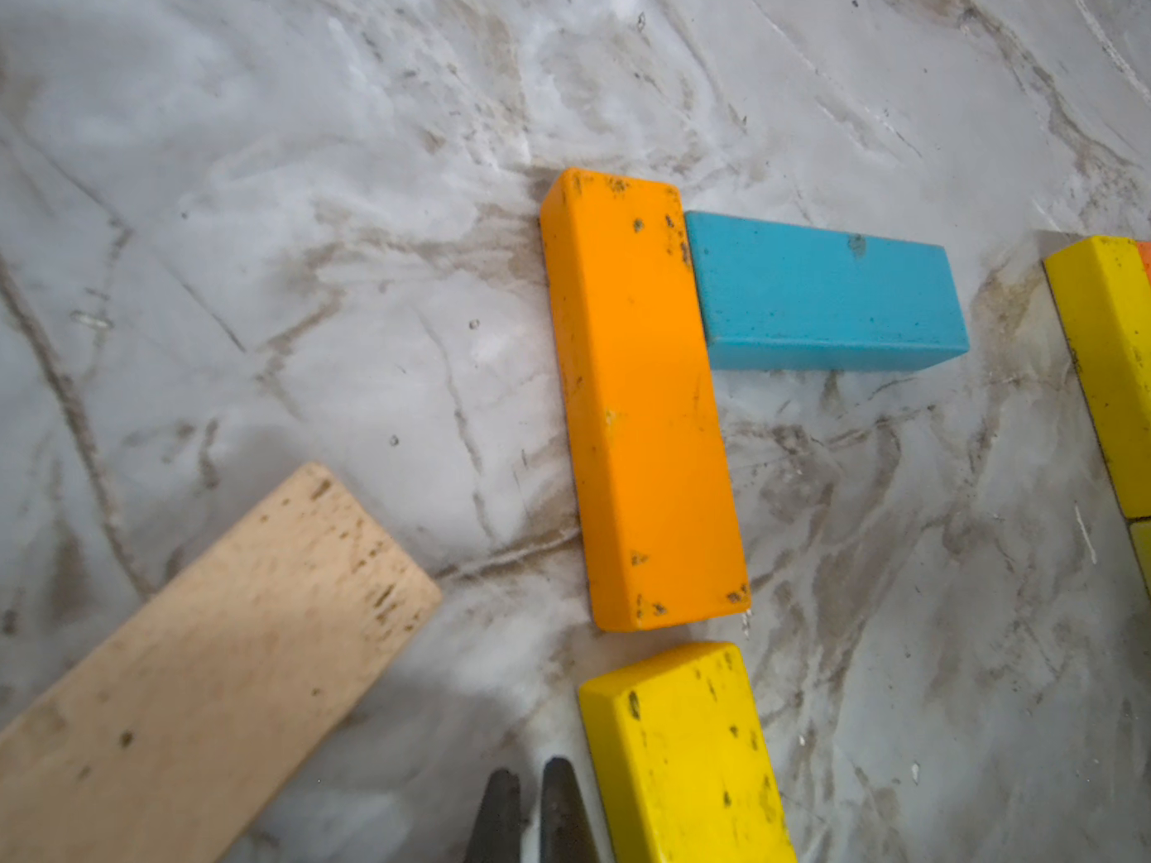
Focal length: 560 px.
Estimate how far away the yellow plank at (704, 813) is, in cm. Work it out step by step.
Actual span ≈ 3.2 cm
Edge pixels: (610, 837), (780, 795)
Apparent span = sqrt((780 - 610)^2 + (837 - 795)^2) = 175 px
Distance from the camera = focal length * actual span / apparent span = 560 * 3.2 / 175 = 10.2 cm
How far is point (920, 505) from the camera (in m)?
0.15
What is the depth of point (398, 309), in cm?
10.9
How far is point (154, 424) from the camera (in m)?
0.09
